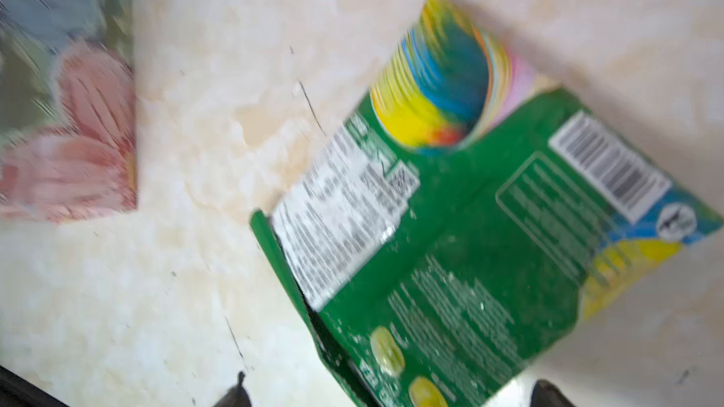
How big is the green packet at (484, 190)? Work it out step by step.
Real span ≈ 13.6 cm
Edges: (315, 340), (582, 104)
Span in pixels = sqrt((582 - 315)^2 + (340 - 104)^2) = 356 px
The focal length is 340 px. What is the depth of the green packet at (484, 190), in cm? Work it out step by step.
Distance = focal length * real span / span in pixels = 340 * 13.6 / 356 = 13.0 cm
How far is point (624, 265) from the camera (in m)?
0.113
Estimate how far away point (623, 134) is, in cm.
13.3
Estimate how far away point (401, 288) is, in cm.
13.4
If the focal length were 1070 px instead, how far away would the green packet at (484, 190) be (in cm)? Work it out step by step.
Distance = focal length * real span / span in pixels = 1070 * 13.6 / 356 = 40.9 cm
